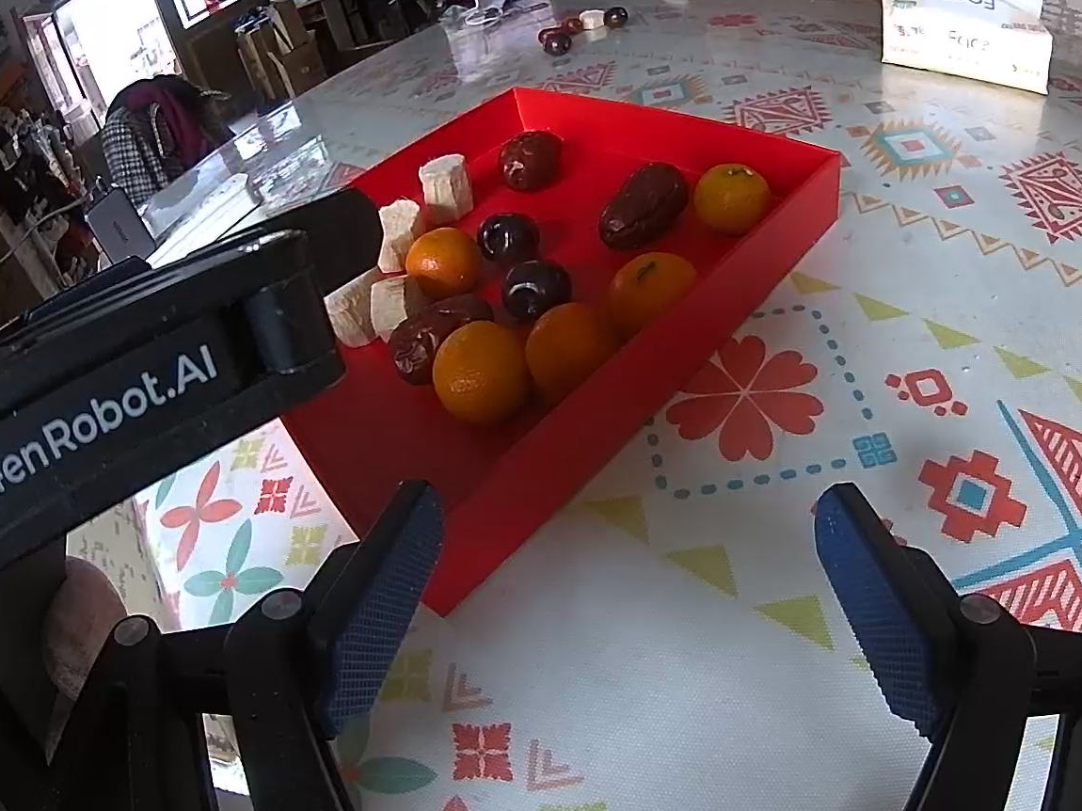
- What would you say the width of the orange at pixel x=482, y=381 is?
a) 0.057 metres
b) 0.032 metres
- b
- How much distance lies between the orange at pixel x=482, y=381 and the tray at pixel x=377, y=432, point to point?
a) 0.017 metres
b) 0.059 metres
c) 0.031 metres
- b
